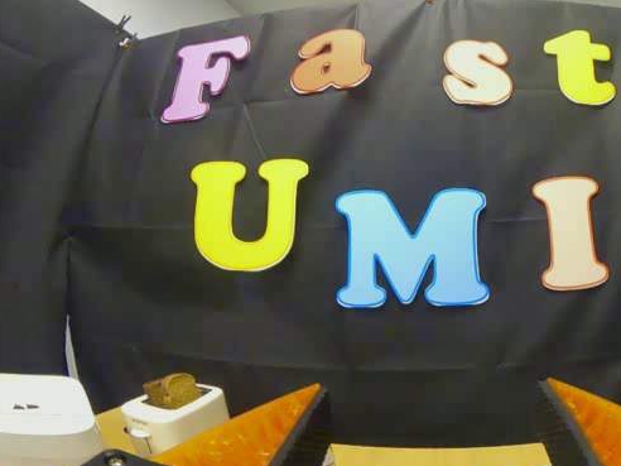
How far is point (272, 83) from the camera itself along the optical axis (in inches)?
43.77

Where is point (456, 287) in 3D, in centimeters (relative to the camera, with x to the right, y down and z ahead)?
(32.3, 14.2, 86.7)

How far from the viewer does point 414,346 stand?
0.876 m

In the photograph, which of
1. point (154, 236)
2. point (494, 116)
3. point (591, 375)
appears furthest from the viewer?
point (154, 236)

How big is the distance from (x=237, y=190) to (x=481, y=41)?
32.46 inches

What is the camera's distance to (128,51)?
1.341 metres

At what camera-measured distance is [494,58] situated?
926 millimetres

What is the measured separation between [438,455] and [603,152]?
884mm

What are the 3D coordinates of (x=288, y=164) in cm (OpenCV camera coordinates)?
(-6.2, -19.8, 104.9)

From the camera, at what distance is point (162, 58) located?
4.095ft

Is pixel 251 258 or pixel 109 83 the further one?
pixel 109 83

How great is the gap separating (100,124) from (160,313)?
0.788 meters

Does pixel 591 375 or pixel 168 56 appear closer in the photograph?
pixel 591 375

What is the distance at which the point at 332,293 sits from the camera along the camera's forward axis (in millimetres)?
963

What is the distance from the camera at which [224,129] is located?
3.675ft

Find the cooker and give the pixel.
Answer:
[32, 423]

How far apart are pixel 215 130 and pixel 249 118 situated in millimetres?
109

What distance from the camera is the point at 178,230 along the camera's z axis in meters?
1.108
